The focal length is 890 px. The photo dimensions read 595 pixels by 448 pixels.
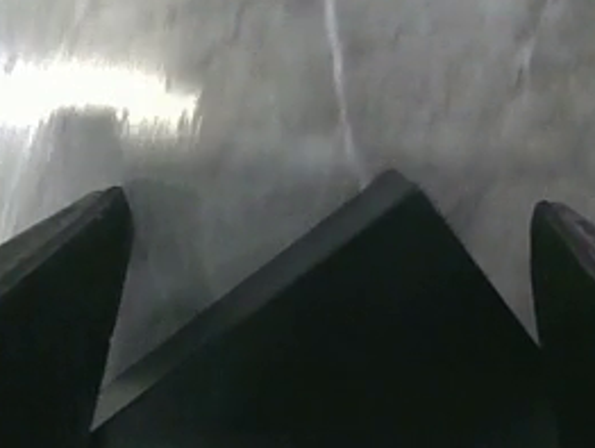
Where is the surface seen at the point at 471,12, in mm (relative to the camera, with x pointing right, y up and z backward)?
(30, 37, -151)

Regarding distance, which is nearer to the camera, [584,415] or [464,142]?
[584,415]

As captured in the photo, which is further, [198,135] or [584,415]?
[198,135]

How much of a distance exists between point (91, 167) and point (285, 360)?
0.157ft

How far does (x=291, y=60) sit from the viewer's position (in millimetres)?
151

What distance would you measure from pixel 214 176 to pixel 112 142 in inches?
0.71

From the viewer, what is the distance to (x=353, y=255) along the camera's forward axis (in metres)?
0.13

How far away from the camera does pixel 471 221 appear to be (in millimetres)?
158

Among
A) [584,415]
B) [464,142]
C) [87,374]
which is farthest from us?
[464,142]

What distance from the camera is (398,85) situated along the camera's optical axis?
0.502 ft

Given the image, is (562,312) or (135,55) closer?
(562,312)

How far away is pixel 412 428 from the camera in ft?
0.45

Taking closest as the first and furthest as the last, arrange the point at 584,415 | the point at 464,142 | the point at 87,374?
1. the point at 584,415
2. the point at 87,374
3. the point at 464,142

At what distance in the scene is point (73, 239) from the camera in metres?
0.13

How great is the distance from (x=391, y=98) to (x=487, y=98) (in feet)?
0.06

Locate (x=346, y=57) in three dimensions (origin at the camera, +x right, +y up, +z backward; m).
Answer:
(0.008, 0.029, -0.152)

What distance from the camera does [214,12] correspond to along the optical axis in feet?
0.49

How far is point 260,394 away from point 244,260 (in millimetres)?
29

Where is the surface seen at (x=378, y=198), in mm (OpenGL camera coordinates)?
(13, 4, -140)

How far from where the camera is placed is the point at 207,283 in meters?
0.16

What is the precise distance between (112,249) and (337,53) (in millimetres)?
49

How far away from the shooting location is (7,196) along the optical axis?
0.15 meters

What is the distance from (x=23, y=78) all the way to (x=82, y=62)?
10 millimetres
